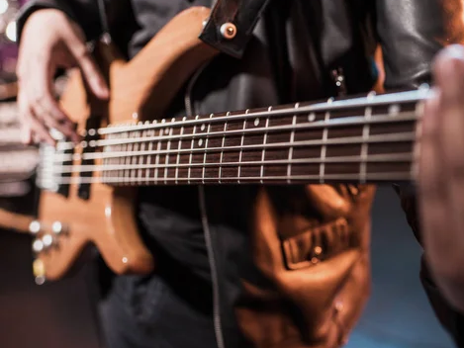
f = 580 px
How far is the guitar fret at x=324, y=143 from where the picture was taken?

It's 37.2 cm away.

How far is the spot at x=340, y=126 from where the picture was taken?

It's 36.7 cm away.

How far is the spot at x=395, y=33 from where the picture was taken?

It's 45.0 cm away.

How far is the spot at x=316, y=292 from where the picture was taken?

It's 53.7 cm away.

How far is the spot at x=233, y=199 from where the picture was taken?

It's 53.7 cm away.

